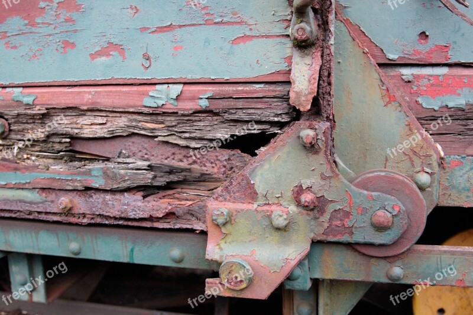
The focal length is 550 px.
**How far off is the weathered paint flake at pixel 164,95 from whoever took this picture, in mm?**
956 mm

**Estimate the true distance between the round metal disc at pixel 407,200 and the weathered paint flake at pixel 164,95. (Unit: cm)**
44.0 cm

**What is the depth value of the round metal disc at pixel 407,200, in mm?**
879 mm

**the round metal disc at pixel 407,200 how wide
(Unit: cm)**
13.4 cm

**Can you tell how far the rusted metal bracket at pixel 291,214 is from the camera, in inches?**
34.6 in

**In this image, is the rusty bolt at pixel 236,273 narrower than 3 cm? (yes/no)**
no

